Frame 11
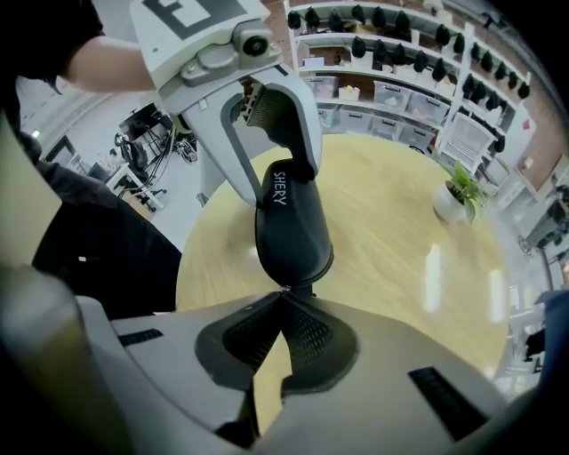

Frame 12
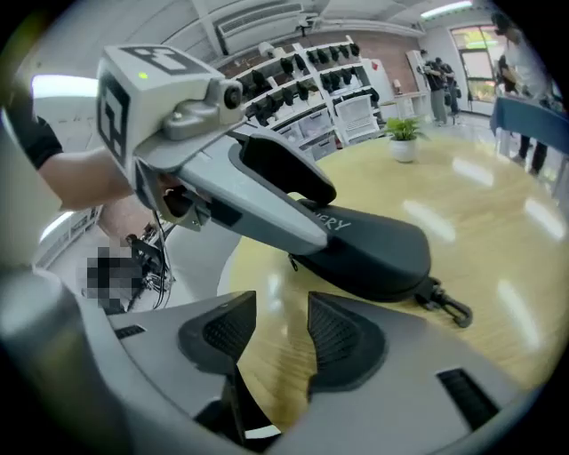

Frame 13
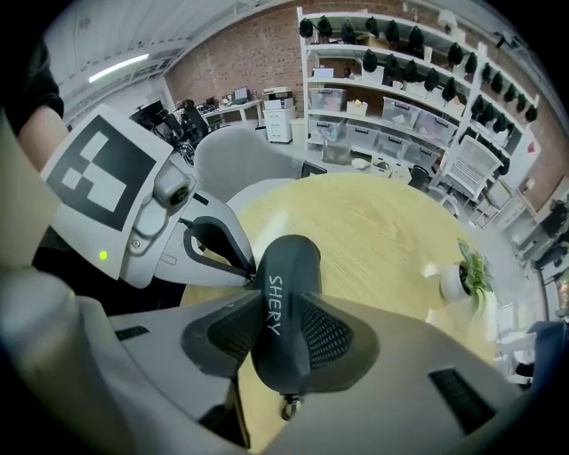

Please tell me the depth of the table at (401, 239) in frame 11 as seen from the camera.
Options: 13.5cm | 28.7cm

13.5cm

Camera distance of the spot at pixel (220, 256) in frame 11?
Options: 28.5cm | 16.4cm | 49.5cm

16.4cm

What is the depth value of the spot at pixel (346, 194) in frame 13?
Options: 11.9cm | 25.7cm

25.7cm

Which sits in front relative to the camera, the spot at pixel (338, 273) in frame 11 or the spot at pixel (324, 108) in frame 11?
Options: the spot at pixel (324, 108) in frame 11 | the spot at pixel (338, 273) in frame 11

the spot at pixel (338, 273) in frame 11

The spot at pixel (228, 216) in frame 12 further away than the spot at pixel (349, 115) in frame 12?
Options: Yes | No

No

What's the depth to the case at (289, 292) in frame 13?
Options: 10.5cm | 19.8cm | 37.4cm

10.5cm

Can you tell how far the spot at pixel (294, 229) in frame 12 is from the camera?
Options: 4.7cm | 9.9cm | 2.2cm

9.9cm

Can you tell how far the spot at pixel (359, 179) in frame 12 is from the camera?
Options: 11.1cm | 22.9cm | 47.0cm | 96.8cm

22.9cm

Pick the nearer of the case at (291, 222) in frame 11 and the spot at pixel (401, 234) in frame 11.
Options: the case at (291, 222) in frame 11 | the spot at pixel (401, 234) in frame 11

the case at (291, 222) in frame 11

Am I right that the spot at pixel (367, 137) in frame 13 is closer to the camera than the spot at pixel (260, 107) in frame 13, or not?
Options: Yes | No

Yes

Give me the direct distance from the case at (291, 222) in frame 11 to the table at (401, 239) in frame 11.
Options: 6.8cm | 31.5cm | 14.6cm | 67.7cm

14.6cm

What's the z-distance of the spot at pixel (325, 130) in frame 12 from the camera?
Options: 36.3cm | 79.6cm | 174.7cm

174.7cm

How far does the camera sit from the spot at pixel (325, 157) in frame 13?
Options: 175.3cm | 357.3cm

175.3cm

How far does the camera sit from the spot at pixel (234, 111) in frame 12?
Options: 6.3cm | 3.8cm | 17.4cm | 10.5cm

10.5cm

